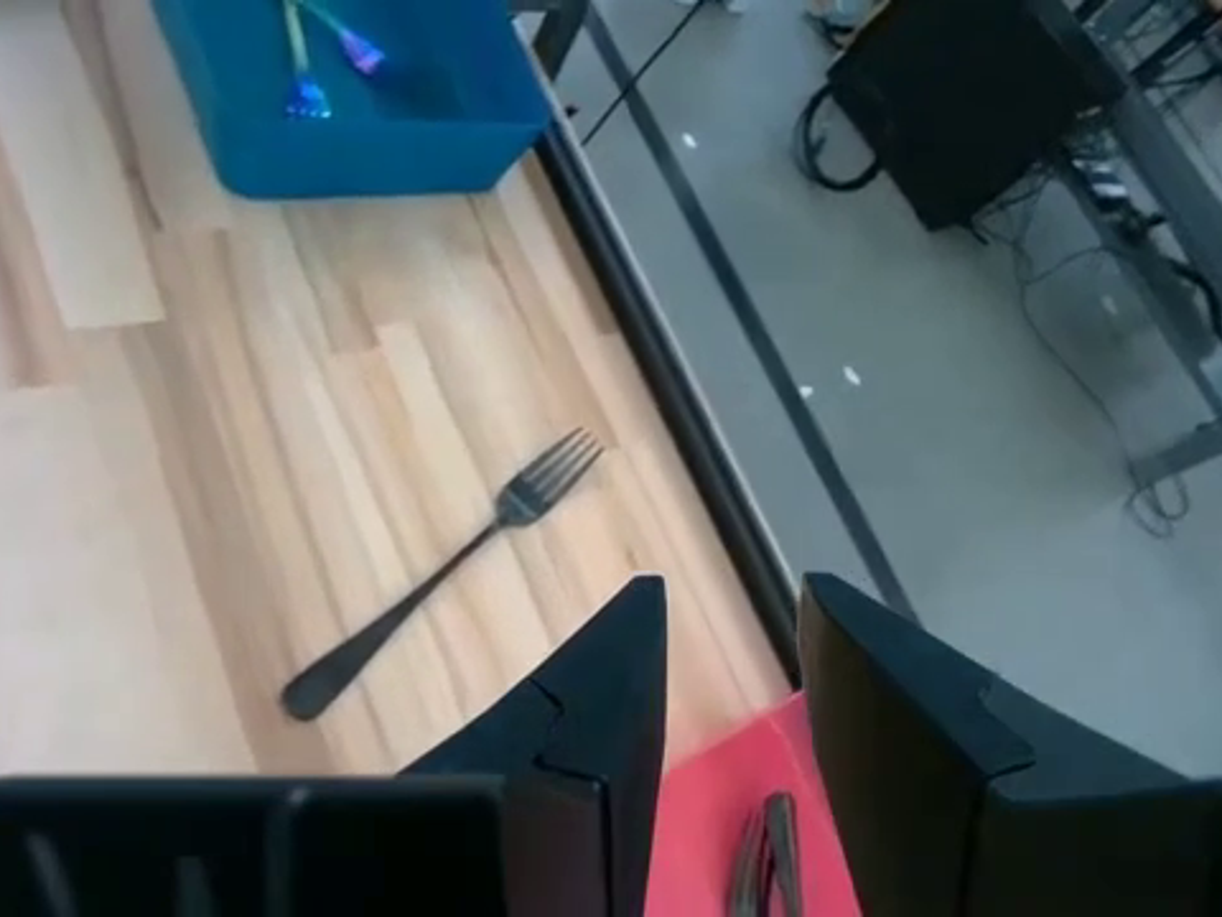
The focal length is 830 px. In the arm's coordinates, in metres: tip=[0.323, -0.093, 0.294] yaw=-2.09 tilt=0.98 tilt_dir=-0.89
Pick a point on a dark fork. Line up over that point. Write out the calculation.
Dark fork: at (436, 582)
Going straight down, the gripper lands at: (343, 835)
Offset right in the image: about 0.022 m
Offset up in the image: about 0.116 m
Image right, in the arm's axes = (cos(yaw), sin(yaw)) = (cos(-2.09), sin(-2.09)) = (-0.496, -0.868)
Image up, in the arm's axes = (-sin(yaw), cos(yaw)) = (0.868, -0.496)
Move = offset right * image right + offset up * image up = 0.022 * (-0.496, -0.868) + 0.116 * (0.868, -0.496) = (0.090, -0.077) m
Target = tip + move = (0.323, -0.093) + (0.090, -0.077) = (0.413, -0.170) m
Distance to move = sqrt(0.090^2 + (-0.077)^2) = 0.118 m
Lined up to begin with (within 0.02 m)? 0.118 >= 0.02, so no
